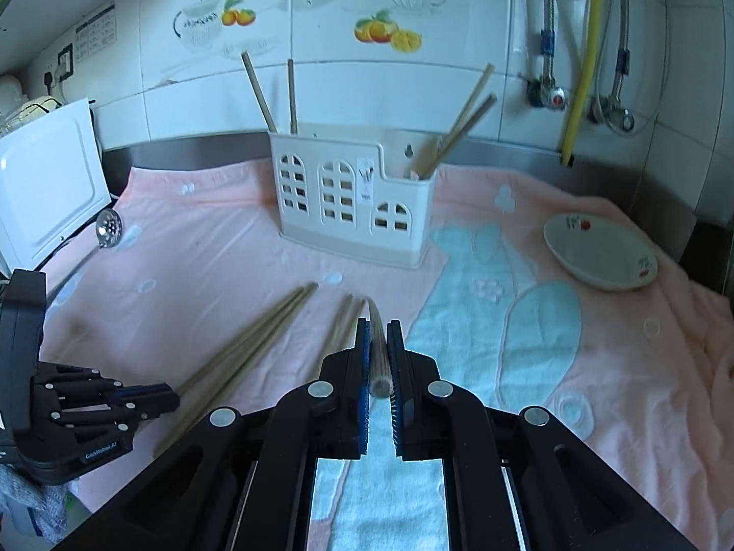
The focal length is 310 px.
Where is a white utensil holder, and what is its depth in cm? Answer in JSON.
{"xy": [348, 196], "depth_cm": 33.5}
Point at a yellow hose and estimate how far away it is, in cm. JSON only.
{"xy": [591, 42], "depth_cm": 30.0}
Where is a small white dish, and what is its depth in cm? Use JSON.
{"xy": [597, 249], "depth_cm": 38.0}
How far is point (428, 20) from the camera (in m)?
0.36
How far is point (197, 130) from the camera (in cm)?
48.3
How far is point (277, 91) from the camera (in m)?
0.44
